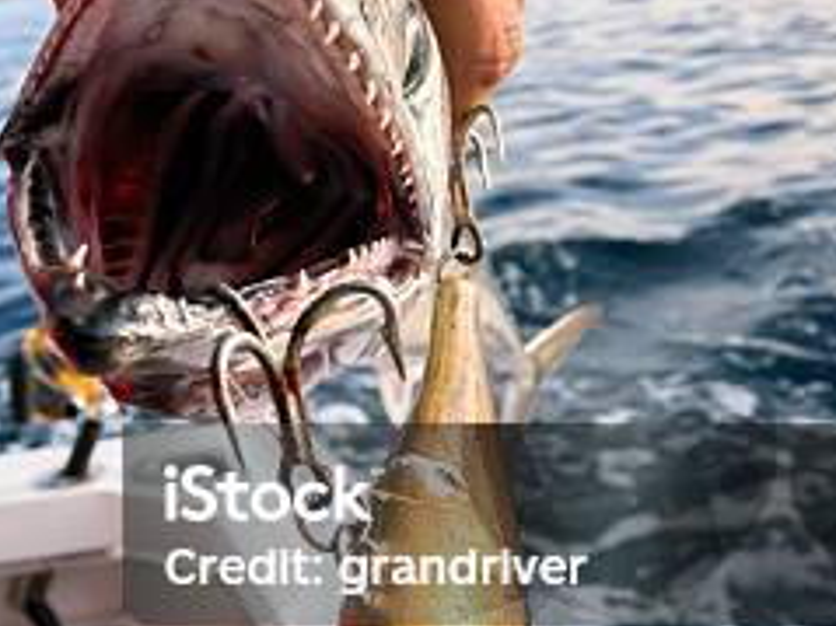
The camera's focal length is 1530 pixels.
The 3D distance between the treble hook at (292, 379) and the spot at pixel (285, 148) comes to six centimetres.
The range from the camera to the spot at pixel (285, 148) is thirty-four centimetres.
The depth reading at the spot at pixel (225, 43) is thirty-one centimetres.
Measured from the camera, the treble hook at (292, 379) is thirty centimetres away.
